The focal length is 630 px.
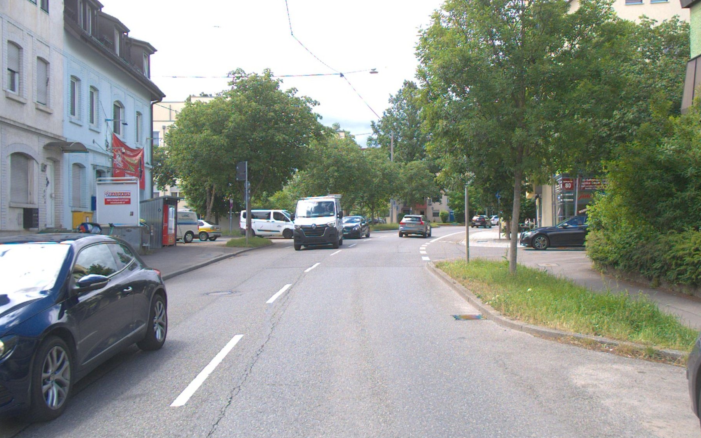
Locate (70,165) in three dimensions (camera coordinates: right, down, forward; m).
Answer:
(-10.03, -1.85, 22.68)

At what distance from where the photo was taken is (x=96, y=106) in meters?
25.3

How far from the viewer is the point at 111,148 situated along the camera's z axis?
26373 mm

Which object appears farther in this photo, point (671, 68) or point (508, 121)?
point (671, 68)

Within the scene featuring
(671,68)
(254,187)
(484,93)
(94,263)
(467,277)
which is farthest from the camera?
(254,187)

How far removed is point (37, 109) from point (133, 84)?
9.38m

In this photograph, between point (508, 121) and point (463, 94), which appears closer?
point (508, 121)

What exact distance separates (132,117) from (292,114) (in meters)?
10.1

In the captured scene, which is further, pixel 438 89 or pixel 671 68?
pixel 671 68

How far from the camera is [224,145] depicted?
32.7m

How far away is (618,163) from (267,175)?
27.6m

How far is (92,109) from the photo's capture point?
2455 centimetres

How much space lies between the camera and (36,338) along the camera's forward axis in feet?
16.3

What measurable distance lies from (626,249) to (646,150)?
2168 millimetres

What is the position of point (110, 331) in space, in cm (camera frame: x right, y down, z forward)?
(-233, 104, 613)

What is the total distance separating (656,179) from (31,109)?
17991 mm

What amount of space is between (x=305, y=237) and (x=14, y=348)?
23296 mm

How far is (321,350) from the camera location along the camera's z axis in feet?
22.9

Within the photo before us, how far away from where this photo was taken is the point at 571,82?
12.3m

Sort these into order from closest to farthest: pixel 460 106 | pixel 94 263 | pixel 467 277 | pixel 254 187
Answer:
pixel 94 263
pixel 460 106
pixel 467 277
pixel 254 187

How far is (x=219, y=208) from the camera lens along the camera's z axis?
58.7 metres

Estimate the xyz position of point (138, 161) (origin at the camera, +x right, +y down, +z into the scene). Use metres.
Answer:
(-9.90, -2.58, 29.45)

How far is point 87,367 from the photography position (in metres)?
5.61
